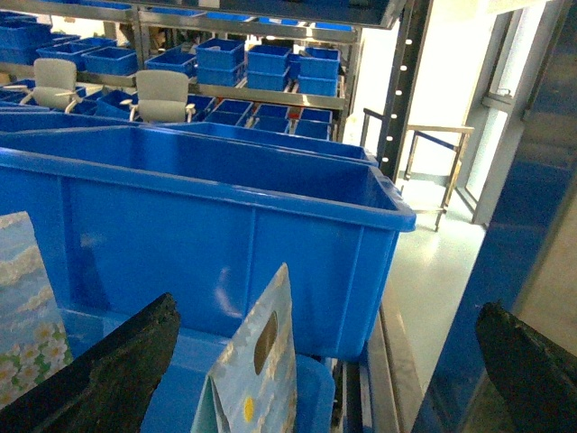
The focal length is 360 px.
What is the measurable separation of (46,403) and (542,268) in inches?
6.67

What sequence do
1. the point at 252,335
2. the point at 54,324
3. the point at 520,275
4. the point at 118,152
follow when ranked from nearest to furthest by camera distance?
the point at 520,275 < the point at 252,335 < the point at 54,324 < the point at 118,152

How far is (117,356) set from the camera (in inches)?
2.87

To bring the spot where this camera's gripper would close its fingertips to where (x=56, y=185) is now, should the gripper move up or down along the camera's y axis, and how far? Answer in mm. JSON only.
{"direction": "up", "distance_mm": 61}

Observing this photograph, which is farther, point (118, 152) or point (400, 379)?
point (118, 152)

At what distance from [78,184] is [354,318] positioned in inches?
11.54

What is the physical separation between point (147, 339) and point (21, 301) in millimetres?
271

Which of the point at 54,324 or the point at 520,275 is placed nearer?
the point at 520,275

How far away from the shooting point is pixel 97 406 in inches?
2.56

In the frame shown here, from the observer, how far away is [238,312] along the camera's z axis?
363 millimetres

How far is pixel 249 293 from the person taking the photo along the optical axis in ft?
1.16

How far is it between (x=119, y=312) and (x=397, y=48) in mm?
676

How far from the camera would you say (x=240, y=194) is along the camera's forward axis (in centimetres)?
32.0

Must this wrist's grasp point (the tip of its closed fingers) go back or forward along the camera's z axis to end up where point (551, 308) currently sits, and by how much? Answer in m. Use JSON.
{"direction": "forward", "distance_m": 0.057}

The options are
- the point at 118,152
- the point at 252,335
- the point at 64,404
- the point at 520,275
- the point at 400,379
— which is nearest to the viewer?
the point at 64,404

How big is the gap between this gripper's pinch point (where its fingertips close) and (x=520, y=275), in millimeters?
100

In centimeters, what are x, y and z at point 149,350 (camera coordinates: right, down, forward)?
(-3.3, 2.8, 8.1)

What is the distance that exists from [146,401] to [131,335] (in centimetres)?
1.7

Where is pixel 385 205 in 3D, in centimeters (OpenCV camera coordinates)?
(9.6, -2.2, 38.4)

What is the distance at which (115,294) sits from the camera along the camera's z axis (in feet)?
1.24

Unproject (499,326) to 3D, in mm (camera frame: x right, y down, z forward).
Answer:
(51, 25, 90)

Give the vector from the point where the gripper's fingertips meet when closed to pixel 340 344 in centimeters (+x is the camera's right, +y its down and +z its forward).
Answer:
(3.6, 9.6, 26.4)

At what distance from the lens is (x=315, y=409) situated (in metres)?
0.30

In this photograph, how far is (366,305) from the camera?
34.8cm

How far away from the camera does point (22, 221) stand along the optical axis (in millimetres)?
284

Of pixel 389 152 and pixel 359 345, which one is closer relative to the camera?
pixel 359 345

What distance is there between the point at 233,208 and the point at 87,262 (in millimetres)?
170
